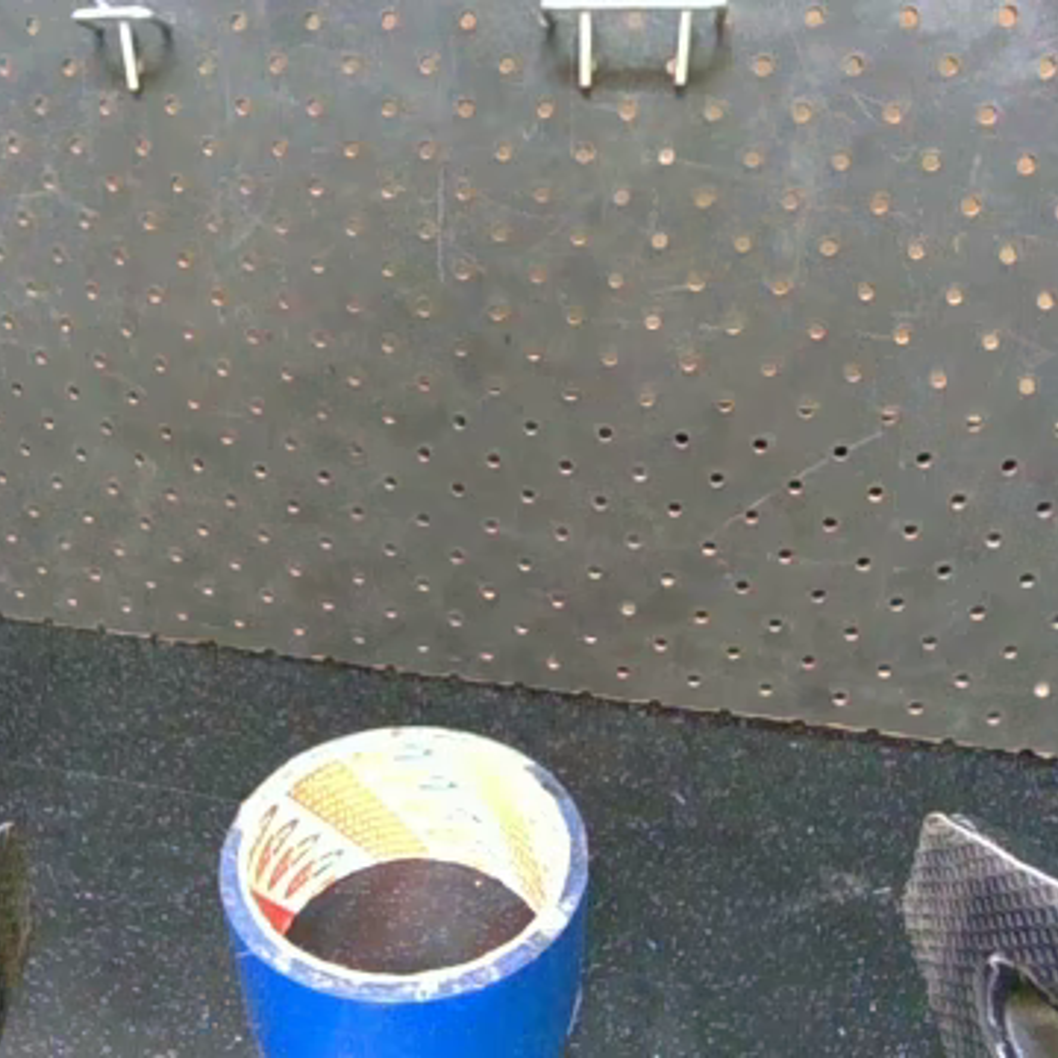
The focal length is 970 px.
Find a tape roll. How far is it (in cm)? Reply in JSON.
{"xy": [407, 812], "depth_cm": 28.2}
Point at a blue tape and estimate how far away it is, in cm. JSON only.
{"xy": [492, 1012], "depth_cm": 20.9}
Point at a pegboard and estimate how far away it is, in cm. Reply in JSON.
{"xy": [818, 392], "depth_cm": 31.3}
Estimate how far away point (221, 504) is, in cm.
37.8
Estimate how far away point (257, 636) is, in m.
0.396
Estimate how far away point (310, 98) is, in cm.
31.8
